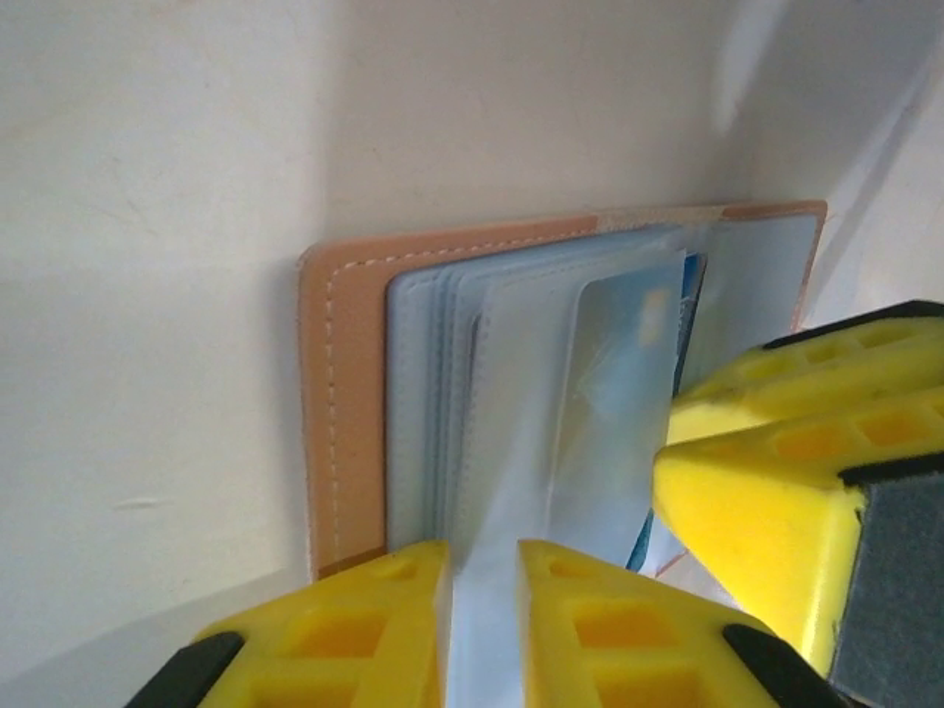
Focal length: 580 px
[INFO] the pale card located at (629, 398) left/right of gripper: right
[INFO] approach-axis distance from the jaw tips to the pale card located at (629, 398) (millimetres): 28
